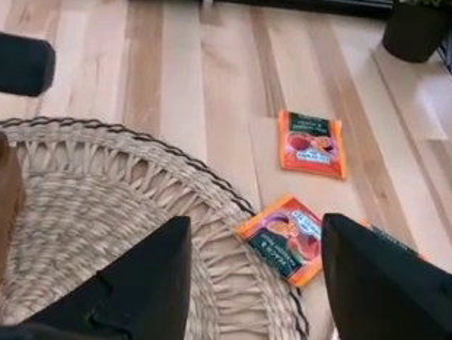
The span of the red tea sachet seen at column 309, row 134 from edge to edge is 0.064 meters.
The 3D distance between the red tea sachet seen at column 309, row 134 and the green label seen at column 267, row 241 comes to 0.143 meters.
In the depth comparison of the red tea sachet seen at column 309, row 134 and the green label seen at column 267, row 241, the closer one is the green label.
